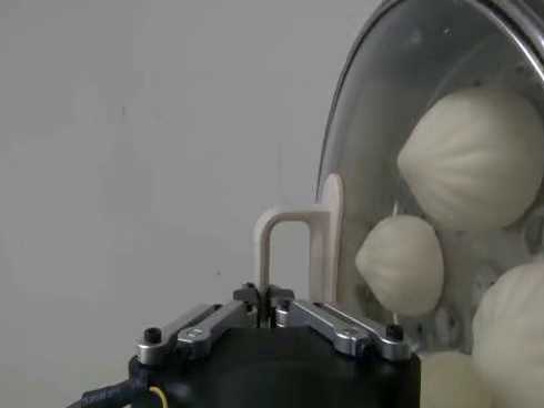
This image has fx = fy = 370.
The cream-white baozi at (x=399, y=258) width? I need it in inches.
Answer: 2.4 in or so.
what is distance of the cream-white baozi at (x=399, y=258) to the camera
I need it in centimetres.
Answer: Roughly 25.7 cm.
